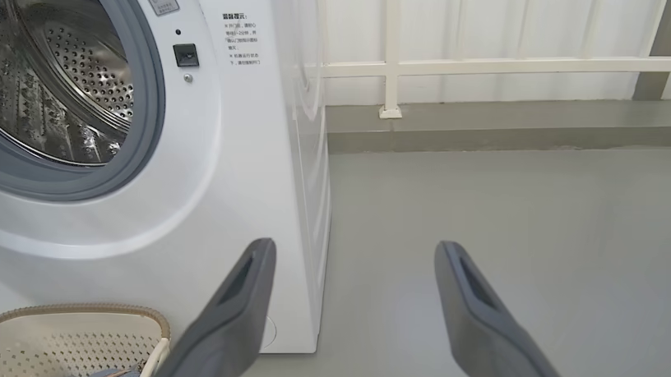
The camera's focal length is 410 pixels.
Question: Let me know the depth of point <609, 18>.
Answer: 1103 millimetres

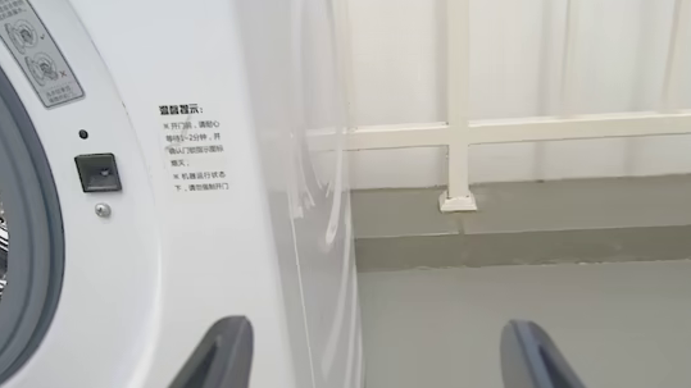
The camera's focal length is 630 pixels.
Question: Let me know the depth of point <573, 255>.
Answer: 1114 millimetres

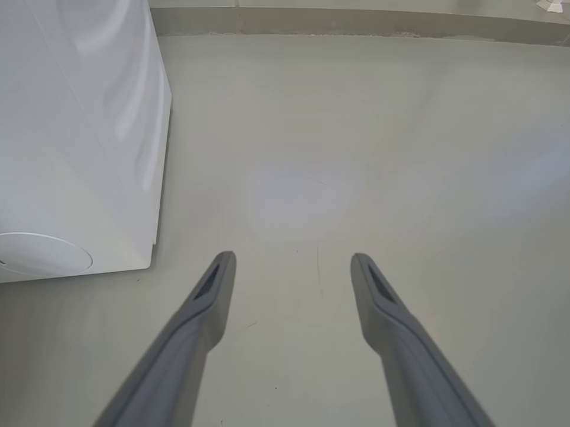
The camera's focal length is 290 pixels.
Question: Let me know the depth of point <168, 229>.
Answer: 436 millimetres

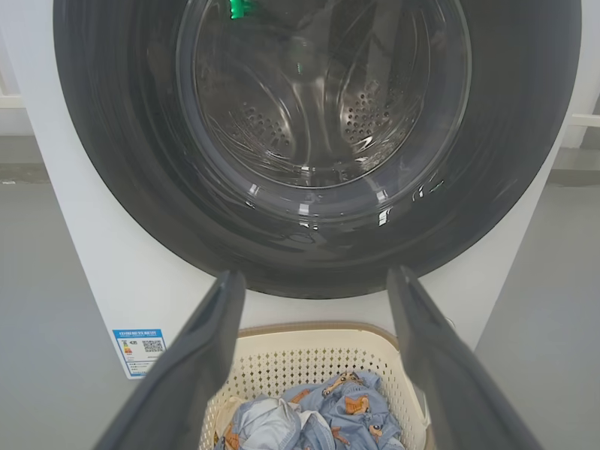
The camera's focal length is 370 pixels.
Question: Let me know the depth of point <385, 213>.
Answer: 445 millimetres

